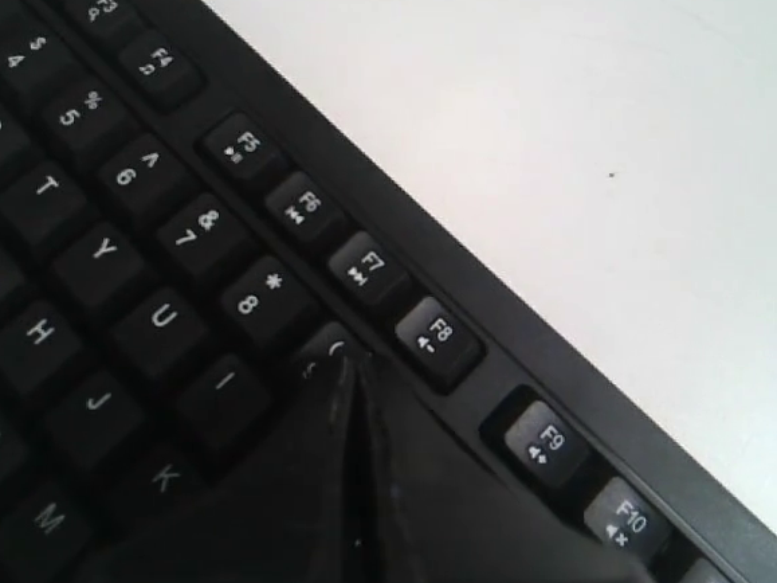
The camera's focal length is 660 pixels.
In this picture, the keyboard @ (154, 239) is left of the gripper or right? Left.
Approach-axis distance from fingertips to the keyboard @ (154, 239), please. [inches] 1.0 inches.
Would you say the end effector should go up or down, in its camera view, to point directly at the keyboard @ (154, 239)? Up.
